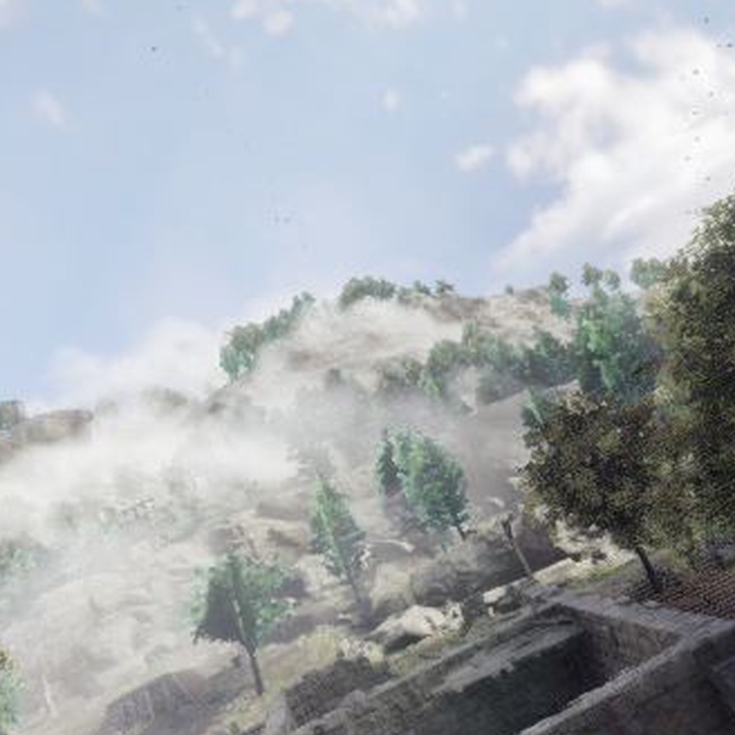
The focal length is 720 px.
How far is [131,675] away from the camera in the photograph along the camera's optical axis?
247 feet

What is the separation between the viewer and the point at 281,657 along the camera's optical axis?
54998 mm

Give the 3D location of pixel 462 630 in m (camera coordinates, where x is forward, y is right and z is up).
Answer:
(40.19, 5.34, -14.14)

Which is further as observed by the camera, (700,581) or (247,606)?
(247,606)

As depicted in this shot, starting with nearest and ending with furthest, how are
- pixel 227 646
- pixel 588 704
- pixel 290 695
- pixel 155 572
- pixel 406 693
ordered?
pixel 588 704 → pixel 406 693 → pixel 290 695 → pixel 227 646 → pixel 155 572

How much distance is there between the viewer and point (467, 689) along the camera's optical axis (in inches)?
830

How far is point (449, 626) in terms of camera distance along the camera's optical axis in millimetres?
44765

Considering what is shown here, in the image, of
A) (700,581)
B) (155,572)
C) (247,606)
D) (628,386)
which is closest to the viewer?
(700,581)

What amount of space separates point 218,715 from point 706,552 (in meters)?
33.0

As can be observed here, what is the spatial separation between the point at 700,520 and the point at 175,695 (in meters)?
51.8

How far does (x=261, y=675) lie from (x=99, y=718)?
820 inches

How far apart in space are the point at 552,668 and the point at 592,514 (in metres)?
6.10

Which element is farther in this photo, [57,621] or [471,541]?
[57,621]

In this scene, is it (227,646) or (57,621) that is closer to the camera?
(227,646)

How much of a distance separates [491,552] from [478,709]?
2902cm

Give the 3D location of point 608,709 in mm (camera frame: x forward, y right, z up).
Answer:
(11986, 3949, -5488)

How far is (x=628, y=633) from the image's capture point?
53.2 feet

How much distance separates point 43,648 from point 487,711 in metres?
76.3

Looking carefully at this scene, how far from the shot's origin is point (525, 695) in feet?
69.2

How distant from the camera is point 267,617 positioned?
164 feet

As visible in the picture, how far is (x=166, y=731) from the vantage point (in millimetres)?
50271

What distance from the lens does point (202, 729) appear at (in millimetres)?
47252

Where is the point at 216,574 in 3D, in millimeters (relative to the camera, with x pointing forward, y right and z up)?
(50292, -9896, -13709)
